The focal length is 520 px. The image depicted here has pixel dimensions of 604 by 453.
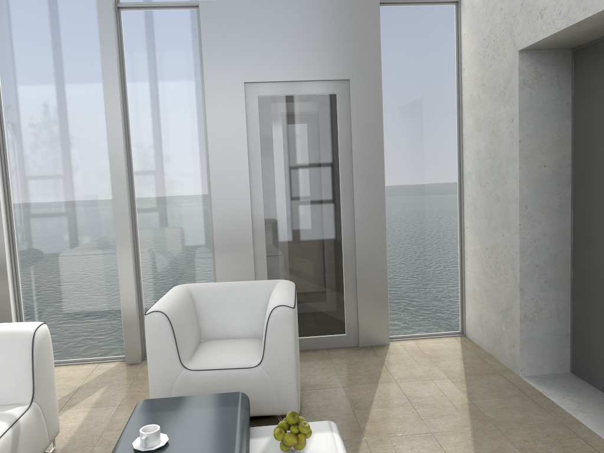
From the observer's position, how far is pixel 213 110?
3.92 metres

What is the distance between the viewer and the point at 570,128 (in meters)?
3.34

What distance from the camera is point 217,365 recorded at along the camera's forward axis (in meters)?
2.87

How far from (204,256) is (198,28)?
1745mm

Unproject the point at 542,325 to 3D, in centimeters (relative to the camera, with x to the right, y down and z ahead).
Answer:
(158, 65, 344)

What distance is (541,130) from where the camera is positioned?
332cm

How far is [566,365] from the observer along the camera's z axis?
349 centimetres

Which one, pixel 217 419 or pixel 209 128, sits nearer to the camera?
pixel 217 419

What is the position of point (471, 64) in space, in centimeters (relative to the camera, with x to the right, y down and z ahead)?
(128, -122, 395)

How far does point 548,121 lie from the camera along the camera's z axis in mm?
3318

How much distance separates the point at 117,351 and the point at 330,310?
1710 mm

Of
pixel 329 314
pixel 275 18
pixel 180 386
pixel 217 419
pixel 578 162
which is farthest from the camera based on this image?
pixel 329 314

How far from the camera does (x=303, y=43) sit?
3.93 meters

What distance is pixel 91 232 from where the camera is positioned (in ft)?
13.2

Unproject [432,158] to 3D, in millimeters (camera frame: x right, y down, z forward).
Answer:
(1054, -545, 4219)

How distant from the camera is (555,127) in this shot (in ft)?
10.9

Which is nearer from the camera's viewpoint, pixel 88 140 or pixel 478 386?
pixel 478 386

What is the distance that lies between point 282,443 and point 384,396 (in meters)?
1.31

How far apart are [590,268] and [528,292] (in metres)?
0.39

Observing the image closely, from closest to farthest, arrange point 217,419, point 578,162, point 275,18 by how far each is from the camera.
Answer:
point 217,419 < point 578,162 < point 275,18

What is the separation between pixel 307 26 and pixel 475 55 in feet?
4.17

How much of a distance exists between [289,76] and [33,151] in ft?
6.58

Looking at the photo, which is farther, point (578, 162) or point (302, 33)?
point (302, 33)
